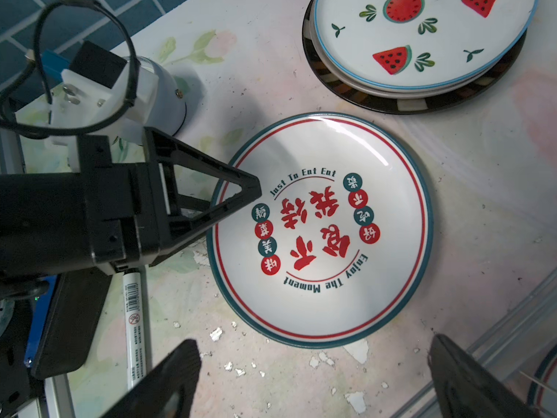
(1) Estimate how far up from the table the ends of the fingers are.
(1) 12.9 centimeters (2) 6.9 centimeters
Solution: 1
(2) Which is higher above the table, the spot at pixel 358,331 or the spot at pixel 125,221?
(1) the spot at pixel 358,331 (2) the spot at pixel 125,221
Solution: 2
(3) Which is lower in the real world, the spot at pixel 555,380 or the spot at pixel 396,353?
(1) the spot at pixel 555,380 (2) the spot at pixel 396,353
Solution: 2
